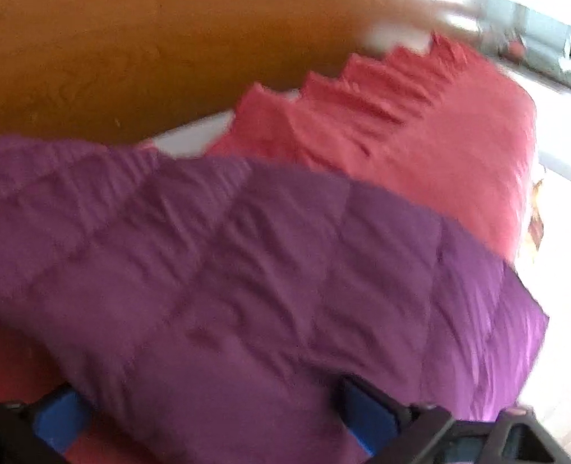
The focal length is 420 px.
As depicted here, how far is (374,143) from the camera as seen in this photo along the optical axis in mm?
403

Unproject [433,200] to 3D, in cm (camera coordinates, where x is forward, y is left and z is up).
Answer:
(34.9, -13.0, 3.0)

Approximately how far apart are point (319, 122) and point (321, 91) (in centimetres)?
14.4

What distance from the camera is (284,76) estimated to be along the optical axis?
71.7cm

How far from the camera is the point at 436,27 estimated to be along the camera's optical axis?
1.365 meters

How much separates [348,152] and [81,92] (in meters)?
0.291

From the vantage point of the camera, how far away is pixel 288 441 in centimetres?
12.4

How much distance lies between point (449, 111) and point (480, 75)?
0.408 metres

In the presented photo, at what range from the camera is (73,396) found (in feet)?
0.350

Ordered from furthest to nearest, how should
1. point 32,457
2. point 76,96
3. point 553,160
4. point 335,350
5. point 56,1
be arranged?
point 553,160 → point 76,96 → point 56,1 → point 335,350 → point 32,457

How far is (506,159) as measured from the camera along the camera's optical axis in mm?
489

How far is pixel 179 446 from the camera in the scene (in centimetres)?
11.2

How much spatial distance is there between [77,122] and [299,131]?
0.825 ft

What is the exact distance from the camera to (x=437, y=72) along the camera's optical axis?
747mm

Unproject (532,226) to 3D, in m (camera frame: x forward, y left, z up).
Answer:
(0.773, -0.523, 0.027)

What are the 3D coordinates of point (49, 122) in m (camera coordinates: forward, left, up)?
(0.384, 0.244, 0.125)

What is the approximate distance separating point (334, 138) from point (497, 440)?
322 mm

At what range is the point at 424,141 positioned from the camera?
44.7 centimetres

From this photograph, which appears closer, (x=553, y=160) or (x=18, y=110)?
(x=18, y=110)

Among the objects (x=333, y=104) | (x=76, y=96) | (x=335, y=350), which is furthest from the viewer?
(x=333, y=104)

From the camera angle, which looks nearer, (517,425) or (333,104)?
(517,425)

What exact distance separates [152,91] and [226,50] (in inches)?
5.63

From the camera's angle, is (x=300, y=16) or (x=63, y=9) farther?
(x=300, y=16)
